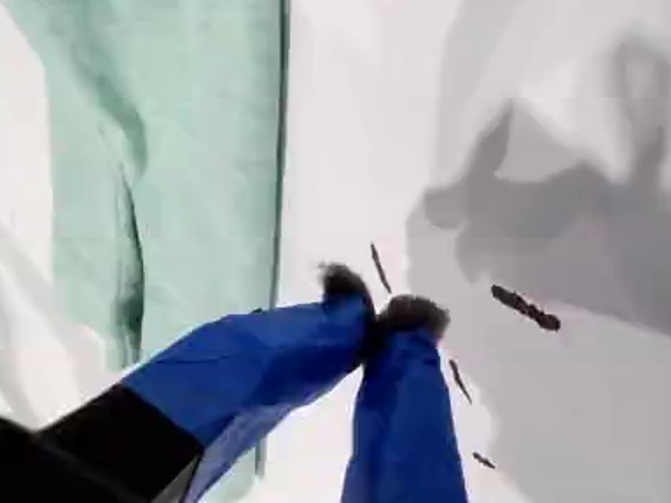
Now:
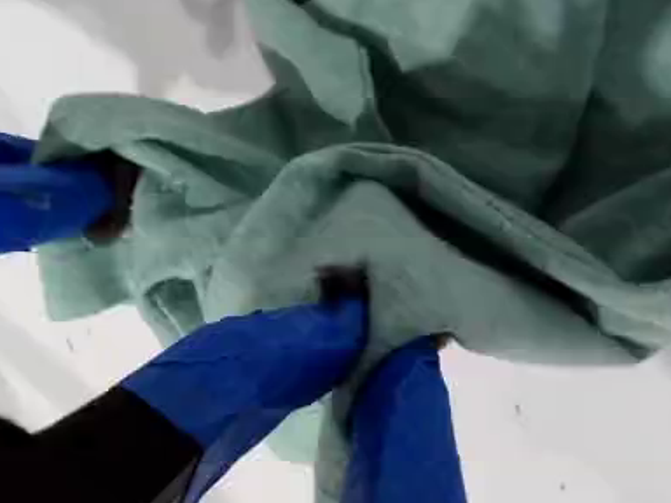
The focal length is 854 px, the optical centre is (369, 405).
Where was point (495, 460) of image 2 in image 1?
[221, 260]
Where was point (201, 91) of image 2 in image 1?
out of view
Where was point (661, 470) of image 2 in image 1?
[328, 237]
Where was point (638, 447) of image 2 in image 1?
[309, 212]
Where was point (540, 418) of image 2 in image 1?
[238, 196]
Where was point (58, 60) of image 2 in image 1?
out of view
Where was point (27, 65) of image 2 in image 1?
out of view
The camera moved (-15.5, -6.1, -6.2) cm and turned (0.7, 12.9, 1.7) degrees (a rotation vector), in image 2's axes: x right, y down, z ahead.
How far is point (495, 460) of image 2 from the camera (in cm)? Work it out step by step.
Same point in image 1: (221, 260)
Lens distortion: small
Corrected for the turn = (221, 260) rotated by (-0.7, -12.9, -1.7) degrees = (7, 269)
Parallax in x = 7 - 495 = -488 px
Pixels from centre = 7 - 369 = -362 px
Depth = (focal length × move right - pixels from centre × move ahead) / parallax = (854 × (-15.5) - (-362) × (-6.2)) / (-488) = (-13237 - 2244.4) / (-488) = -15481.4 / (-488) = 31.7 cm
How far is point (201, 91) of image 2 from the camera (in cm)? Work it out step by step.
Same point in image 1: out of view, so can't triangulate
Depth ≈ 35.9 cm
